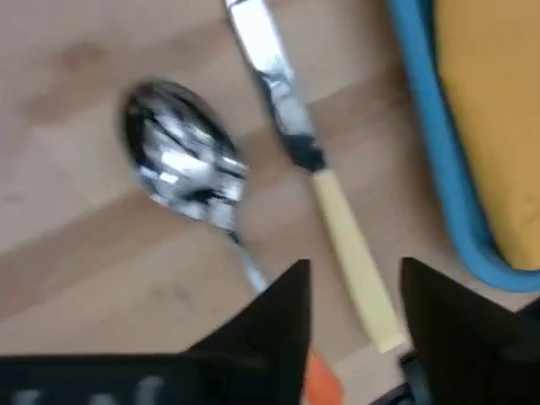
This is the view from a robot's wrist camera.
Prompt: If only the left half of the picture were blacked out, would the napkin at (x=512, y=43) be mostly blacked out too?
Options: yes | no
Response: no

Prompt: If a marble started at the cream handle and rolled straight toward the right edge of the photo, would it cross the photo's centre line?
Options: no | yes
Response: no

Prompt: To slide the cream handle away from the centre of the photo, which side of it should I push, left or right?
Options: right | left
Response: left

